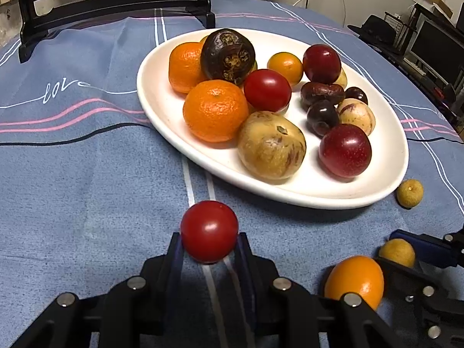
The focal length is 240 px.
- Looking at the small red tomato, how wide is it (cm)? Round it.
- 3 cm
- Let me check the distance from the small red tomato @ (209, 231) to the dark wooden stand @ (115, 0). Answer in cm. Round it.
- 44 cm
- Find the real distance, not the image one, between the white oval plate @ (285, 192) and the yellow fruit @ (396, 252). Answer in cm. Round it.
- 9 cm
